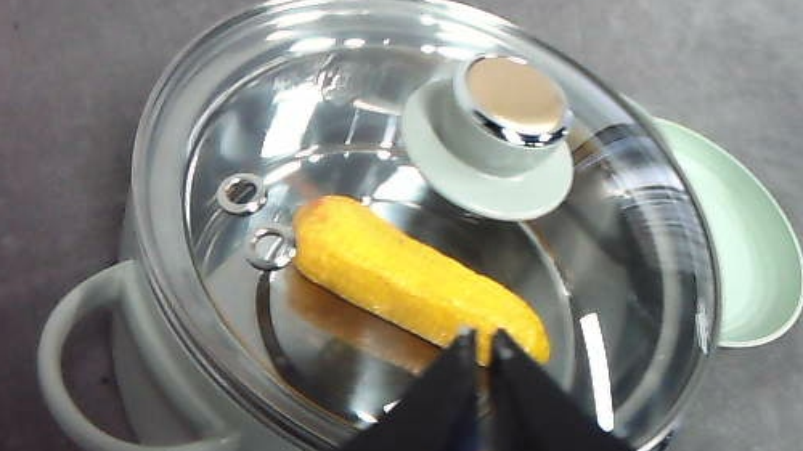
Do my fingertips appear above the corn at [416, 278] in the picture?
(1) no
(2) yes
1
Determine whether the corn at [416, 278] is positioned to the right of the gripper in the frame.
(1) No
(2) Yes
1
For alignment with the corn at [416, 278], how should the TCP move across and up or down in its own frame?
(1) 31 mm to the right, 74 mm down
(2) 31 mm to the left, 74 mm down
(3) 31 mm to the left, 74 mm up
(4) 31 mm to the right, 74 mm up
2
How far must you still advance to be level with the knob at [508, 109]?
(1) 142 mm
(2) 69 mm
1
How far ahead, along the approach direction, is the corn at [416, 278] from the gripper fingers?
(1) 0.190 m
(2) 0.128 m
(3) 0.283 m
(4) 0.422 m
1
